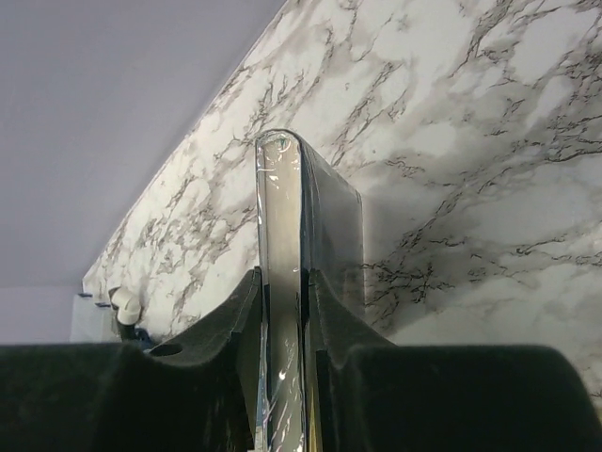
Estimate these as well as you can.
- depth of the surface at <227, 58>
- 53.1 cm.
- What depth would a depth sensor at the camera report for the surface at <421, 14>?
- 33.9 cm.
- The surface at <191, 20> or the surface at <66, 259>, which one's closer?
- The surface at <191, 20>.
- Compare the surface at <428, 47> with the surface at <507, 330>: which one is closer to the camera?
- The surface at <507, 330>.
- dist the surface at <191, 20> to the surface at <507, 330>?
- 48.7 cm.
